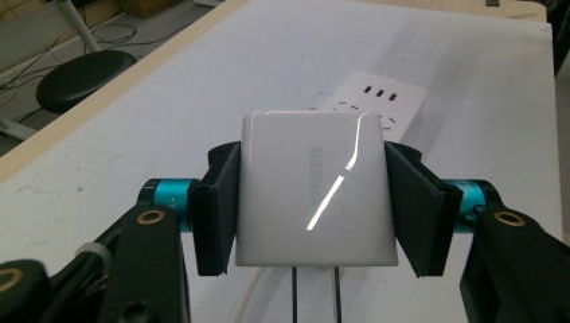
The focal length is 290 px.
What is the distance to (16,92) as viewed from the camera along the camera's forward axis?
1.707 meters

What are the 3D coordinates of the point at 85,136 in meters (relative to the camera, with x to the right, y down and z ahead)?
(-0.246, -0.031, 0.356)

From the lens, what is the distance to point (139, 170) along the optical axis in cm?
31.1

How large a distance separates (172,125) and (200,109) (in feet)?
0.132

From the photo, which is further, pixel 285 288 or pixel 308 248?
pixel 285 288

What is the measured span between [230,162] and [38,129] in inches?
72.15

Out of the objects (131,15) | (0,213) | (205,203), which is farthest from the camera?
(131,15)

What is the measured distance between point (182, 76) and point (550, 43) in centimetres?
51.0

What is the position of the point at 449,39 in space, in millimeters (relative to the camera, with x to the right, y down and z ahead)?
(240, -178, 423)

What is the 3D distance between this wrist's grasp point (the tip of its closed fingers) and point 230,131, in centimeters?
23.9

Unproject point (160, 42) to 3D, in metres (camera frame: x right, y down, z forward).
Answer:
(-0.858, -0.820, 1.998)

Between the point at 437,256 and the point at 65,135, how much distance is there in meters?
0.445

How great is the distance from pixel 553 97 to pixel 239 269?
0.383 m

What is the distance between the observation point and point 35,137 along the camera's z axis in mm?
382

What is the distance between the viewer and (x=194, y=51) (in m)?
0.468

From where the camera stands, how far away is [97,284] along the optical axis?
0.211 ft

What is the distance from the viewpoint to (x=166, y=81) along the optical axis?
0.419 metres

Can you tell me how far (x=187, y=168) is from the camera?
30.5 cm

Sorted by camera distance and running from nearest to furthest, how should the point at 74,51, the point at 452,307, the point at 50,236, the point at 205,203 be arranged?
the point at 205,203 → the point at 452,307 → the point at 50,236 → the point at 74,51

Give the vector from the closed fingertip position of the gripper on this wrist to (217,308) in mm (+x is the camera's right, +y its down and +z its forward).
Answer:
(-60, 101, 100)

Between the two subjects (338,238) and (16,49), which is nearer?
(338,238)

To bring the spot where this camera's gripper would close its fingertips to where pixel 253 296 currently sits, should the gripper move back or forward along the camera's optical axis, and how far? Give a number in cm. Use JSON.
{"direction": "forward", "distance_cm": 10.3}

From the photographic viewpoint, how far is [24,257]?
26.3cm

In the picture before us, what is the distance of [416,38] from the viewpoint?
1.423ft

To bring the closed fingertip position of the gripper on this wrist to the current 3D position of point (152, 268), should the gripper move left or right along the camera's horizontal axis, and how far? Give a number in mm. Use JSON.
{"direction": "left", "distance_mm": 35}

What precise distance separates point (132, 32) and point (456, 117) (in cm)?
241.7

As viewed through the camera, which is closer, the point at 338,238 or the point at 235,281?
the point at 338,238
